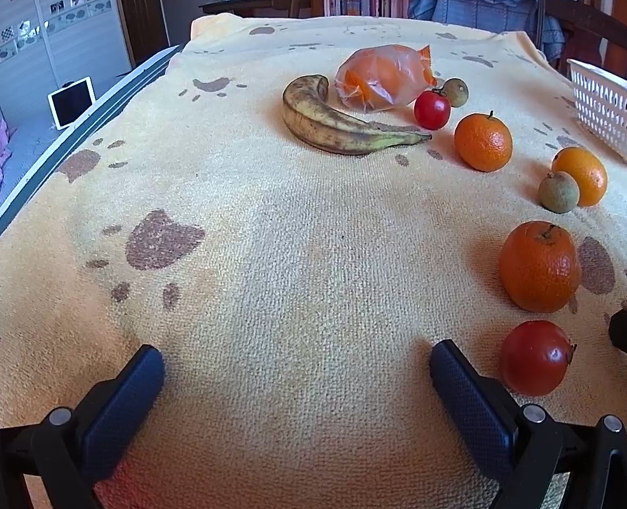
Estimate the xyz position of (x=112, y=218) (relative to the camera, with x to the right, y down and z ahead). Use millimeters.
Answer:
(-114, -20, 161)

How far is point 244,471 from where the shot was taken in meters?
0.082

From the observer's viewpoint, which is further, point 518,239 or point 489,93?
point 489,93

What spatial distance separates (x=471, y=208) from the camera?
0.163 meters

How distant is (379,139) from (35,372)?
0.221 m

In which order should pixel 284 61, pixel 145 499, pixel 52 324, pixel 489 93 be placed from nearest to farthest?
1. pixel 145 499
2. pixel 52 324
3. pixel 489 93
4. pixel 284 61

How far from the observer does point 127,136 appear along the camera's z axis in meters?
0.222

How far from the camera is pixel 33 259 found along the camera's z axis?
0.136 m

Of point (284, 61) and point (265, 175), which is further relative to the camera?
point (284, 61)

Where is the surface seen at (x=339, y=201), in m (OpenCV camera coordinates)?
(0.013, -0.027, 0.167)

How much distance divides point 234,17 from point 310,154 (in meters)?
0.483

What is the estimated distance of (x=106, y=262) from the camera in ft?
0.458

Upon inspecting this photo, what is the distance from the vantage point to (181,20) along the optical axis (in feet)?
11.482

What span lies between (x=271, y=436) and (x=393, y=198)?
0.128 m

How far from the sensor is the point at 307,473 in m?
0.082

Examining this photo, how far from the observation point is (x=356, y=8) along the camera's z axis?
148.8cm

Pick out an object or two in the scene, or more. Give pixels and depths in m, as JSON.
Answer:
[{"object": "red tomato", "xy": [536, 366], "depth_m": 0.088}, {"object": "spotted banana", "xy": [336, 123], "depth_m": 0.188}, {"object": "yellow paw-print cloth", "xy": [245, 274], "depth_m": 0.137}, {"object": "small tomato", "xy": [432, 109], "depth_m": 0.213}, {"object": "green-brown fruit", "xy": [558, 191], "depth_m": 0.154}, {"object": "tangerine", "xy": [539, 266], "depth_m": 0.105}]

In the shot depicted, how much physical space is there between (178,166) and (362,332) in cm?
15.7
